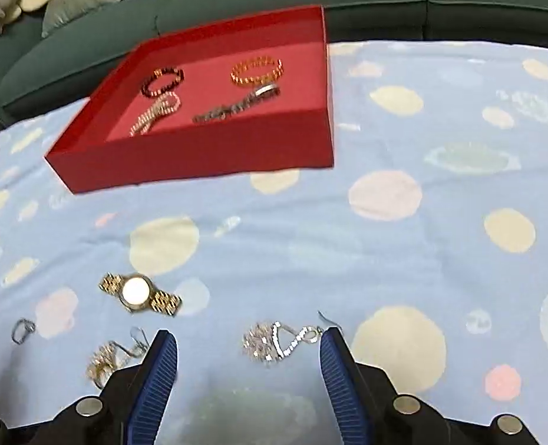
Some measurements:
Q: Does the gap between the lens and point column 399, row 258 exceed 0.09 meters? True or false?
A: True
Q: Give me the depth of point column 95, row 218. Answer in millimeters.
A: ~274 millimeters
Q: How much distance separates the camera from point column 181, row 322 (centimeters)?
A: ~19.4 centimeters
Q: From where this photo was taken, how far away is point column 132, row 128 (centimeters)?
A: ~35.7 centimeters
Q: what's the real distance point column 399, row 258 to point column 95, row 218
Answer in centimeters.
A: ~23.3 centimeters
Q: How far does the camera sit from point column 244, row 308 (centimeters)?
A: ~19.3 centimeters
